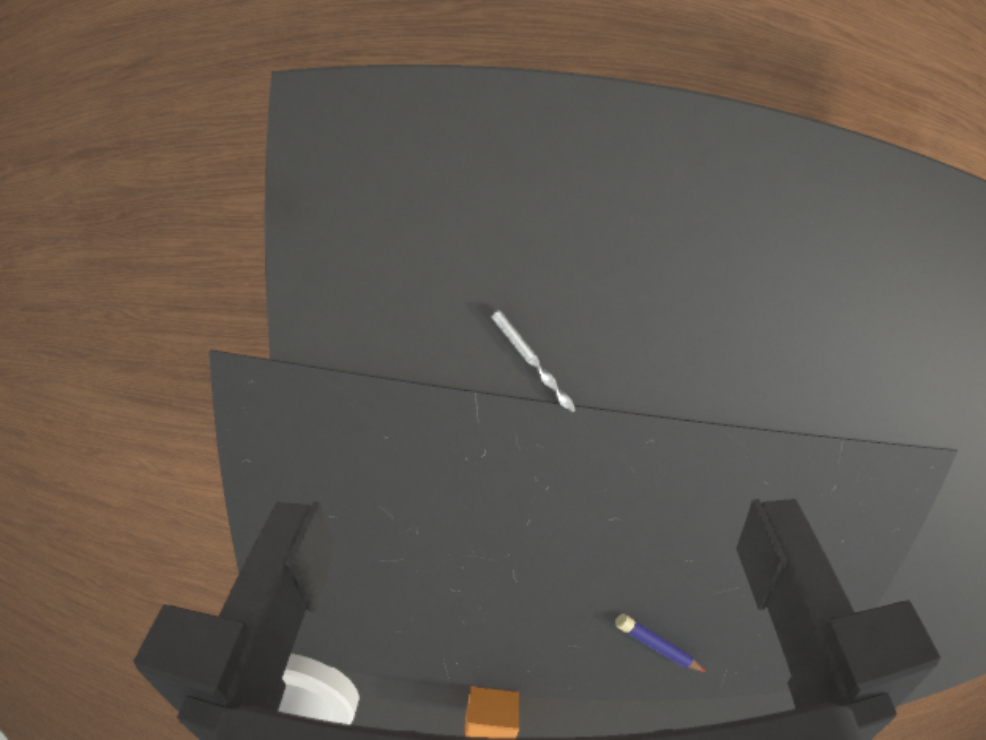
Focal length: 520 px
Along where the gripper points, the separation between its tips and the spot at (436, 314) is 5.9 inches.
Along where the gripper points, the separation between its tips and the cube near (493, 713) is 3.2 inches.
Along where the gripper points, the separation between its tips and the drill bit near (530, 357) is 5.6 inches.
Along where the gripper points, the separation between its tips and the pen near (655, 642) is 4.2 inches.
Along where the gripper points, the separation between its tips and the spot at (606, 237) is 6.2 inches.
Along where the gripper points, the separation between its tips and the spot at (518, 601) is 4.8 inches.
